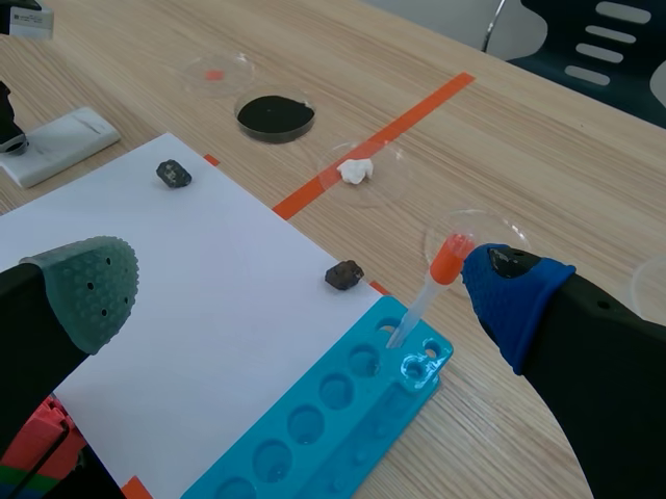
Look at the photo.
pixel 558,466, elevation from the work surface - 0.000 meters
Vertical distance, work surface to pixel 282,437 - 0.029 meters
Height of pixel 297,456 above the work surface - 0.028 meters
